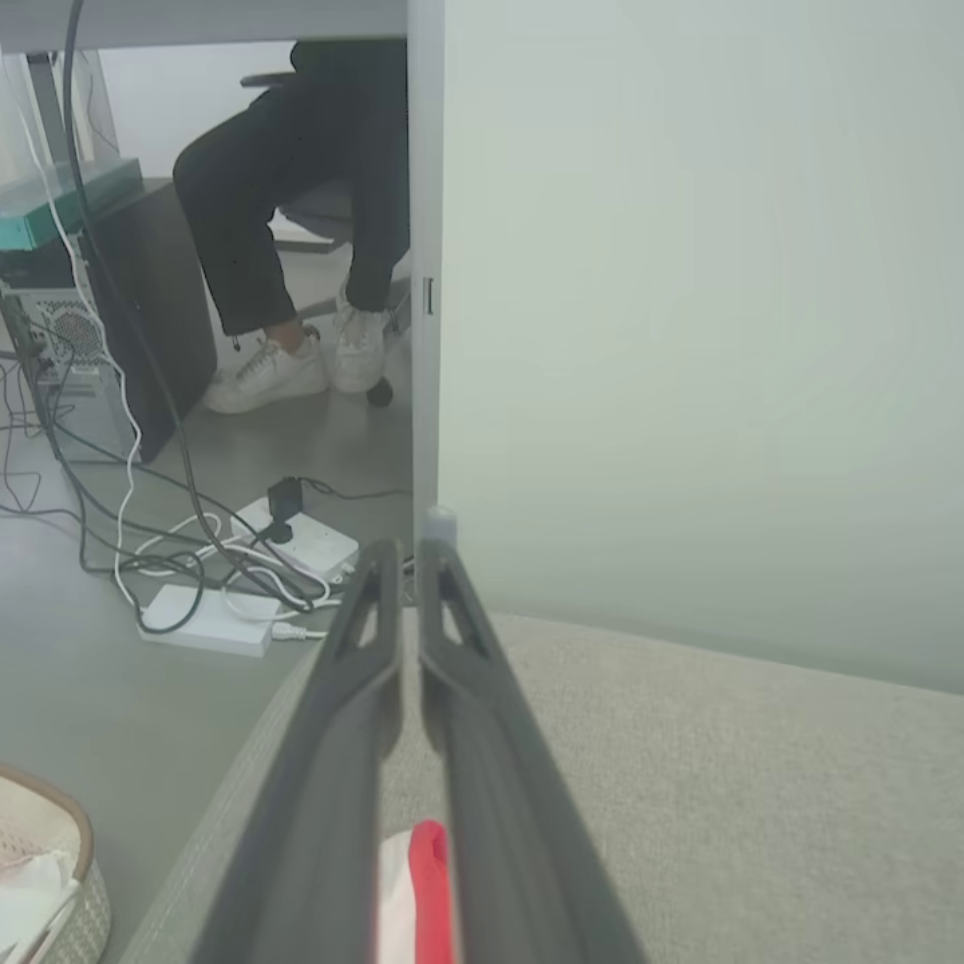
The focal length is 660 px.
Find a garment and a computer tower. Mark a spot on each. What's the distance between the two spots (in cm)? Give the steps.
Garment: at (322, 129), depth ≈ 131.5 cm
Computer tower: at (143, 256), depth ≈ 125.6 cm
Offset in the image plane ≈ 43.4 cm
Depth offset = 131.5 - 125.6 = 5.9 cm
Distance = √(offset in the image plane² + depth offset²) = √(43.4² + 5.9²) = 43.8 cm
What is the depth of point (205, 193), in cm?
128.3
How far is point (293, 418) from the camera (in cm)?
151.6
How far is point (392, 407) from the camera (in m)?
1.540
